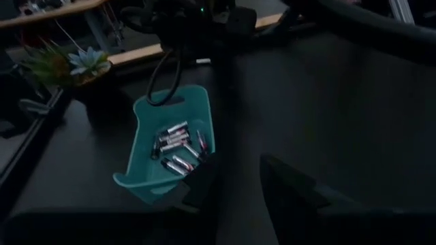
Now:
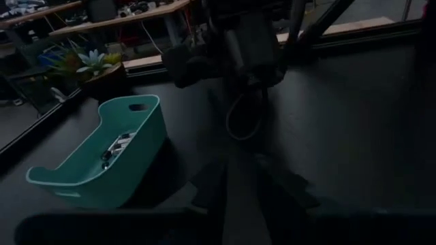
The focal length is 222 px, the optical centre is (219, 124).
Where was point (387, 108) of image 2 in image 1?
[371, 68]
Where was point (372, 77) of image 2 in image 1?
[347, 48]
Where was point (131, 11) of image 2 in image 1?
[40, 8]
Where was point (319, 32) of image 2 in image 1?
[296, 16]
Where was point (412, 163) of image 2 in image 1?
[407, 100]
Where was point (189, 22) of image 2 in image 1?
[111, 18]
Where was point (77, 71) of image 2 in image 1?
[70, 73]
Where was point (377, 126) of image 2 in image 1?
[372, 81]
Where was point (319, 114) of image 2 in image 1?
[327, 80]
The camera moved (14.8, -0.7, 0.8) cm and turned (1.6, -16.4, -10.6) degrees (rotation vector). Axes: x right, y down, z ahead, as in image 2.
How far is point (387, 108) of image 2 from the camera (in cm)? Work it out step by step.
Match in image 1: (371, 68)
Lens distortion: small
Corrected for the turn = (371, 68) rotated by (-1.6, 16.4, 10.6) degrees = (500, 103)
Disparity in x = 500 - 387 = 113 px
Pixels from centre = 500 - 219 = 281 px
Depth = (focal length * move right - pixels from centre * move ahead) / disparity = (222 * 14.8 - 281 * 0.8) / 113 = (3285.6 - 224.8) / 113 = 3060.8 / 113 = 27.1 cm
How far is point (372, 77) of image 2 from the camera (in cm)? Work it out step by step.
Match in image 1: (347, 48)
Lens distortion: small
Corrected for the turn = (347, 48) rotated by (-1.6, 16.4, 10.6) degrees = (466, 74)
Disparity in x = 466 - 372 = 94 px
Pixels from centre = 466 - 219 = 247 px
Depth = (focal length * move right - pixels from centre * move ahead) / disparity = (222 * 14.8 - 247 * 0.8) / 94 = (3285.6 - 197.6) / 94 = 3088 / 94 = 32.9 cm
